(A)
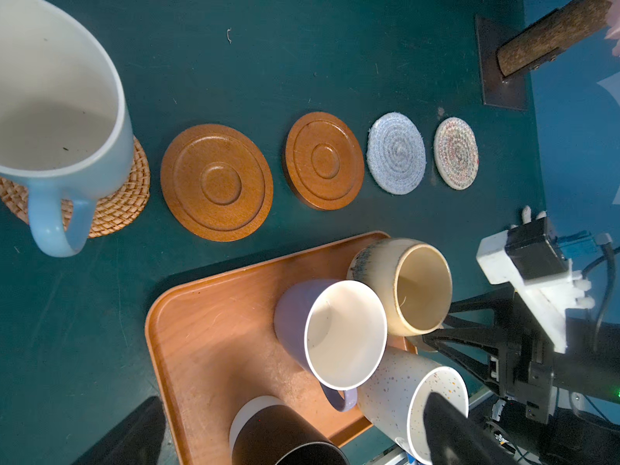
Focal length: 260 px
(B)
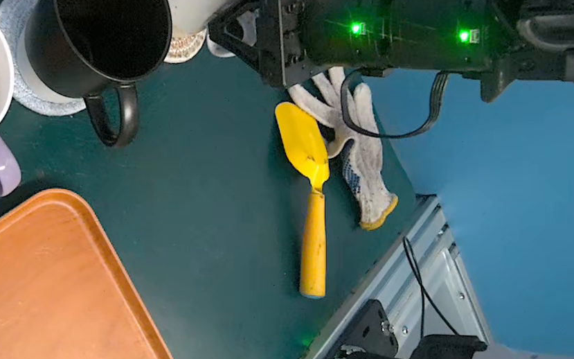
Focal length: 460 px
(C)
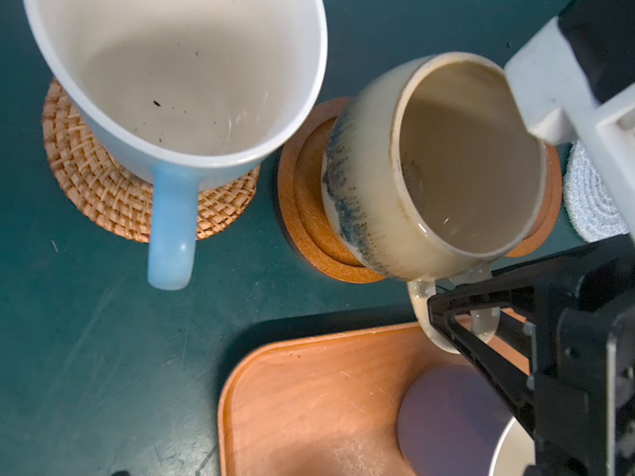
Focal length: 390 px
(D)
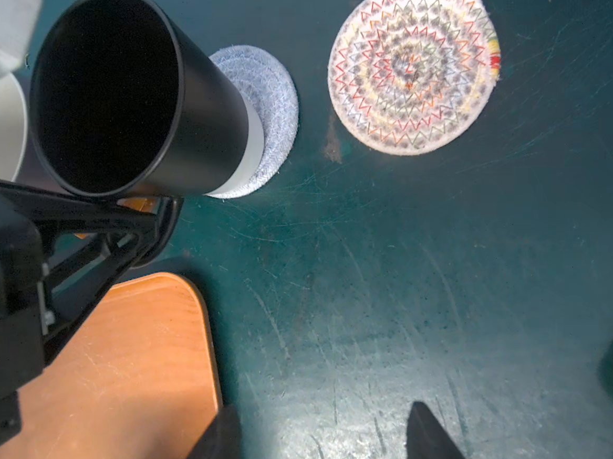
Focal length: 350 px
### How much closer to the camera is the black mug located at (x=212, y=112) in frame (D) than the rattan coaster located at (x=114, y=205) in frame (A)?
0.031 m.

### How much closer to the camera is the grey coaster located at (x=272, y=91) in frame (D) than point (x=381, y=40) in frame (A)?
0.114 m.

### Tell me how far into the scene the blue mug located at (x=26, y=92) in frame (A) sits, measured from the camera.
~0.149 m.

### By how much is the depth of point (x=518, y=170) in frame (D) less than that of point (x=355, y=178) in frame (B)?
0.386 m.

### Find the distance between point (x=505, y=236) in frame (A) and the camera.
~0.220 m.

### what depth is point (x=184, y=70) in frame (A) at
~0.251 m.

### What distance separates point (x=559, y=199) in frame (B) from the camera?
~0.686 m.

